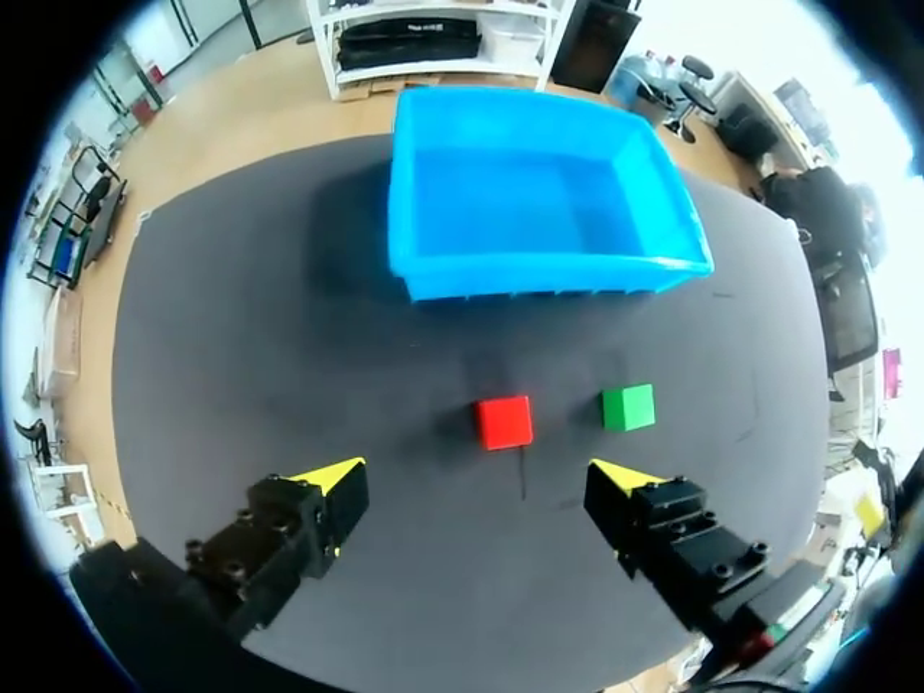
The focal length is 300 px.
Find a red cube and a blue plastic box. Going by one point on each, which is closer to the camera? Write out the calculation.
Red cube: at (506, 422), depth ≈ 18.1 cm
Blue plastic box: at (524, 191), depth ≈ 23.5 cm
Comparison: 18.1 < 23.5
Closer: red cube
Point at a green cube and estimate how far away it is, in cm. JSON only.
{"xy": [630, 404], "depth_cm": 19.0}
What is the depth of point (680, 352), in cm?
23.4
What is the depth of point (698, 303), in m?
0.245
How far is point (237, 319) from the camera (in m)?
0.198
